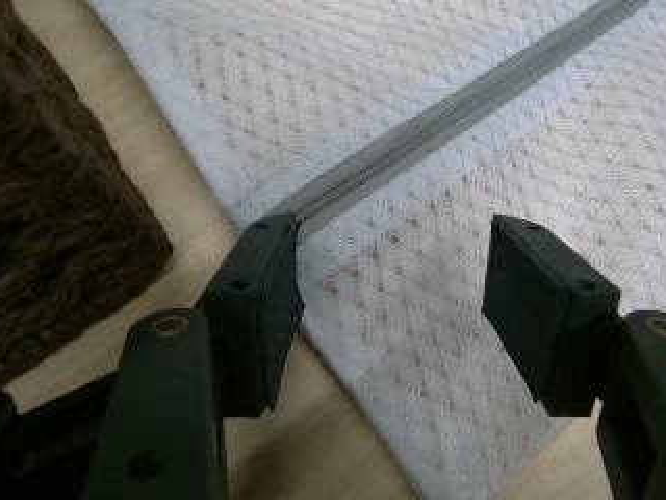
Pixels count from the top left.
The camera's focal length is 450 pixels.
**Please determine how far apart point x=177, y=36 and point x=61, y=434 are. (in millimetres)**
120

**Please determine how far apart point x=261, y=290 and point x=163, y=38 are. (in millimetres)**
106

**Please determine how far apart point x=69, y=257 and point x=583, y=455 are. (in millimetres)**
121

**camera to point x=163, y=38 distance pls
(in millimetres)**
143

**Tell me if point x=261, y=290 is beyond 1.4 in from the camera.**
yes

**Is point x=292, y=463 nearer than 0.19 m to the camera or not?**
yes

